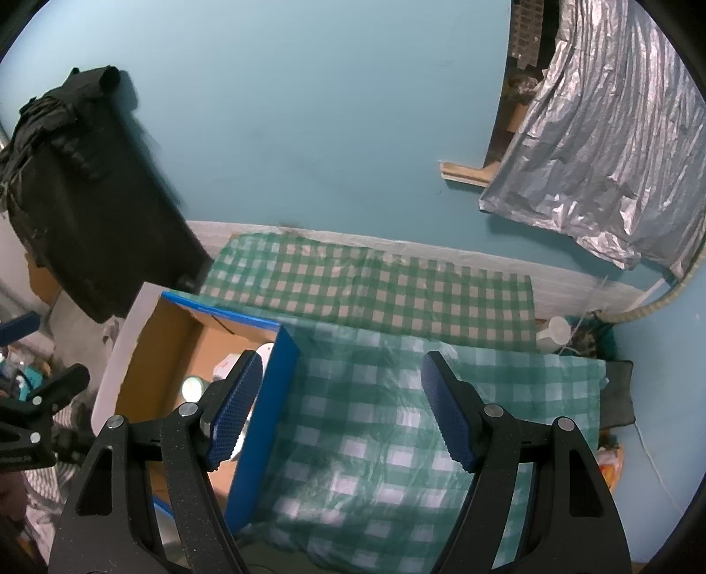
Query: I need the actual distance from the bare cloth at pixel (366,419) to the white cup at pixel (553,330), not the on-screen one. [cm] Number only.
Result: 90.2
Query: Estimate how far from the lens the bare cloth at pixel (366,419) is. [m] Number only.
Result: 0.360
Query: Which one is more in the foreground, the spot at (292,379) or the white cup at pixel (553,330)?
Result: spot at (292,379)
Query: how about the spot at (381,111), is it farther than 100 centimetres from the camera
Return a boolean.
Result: false
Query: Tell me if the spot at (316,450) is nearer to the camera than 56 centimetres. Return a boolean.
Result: true
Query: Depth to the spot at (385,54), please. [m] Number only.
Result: 0.387
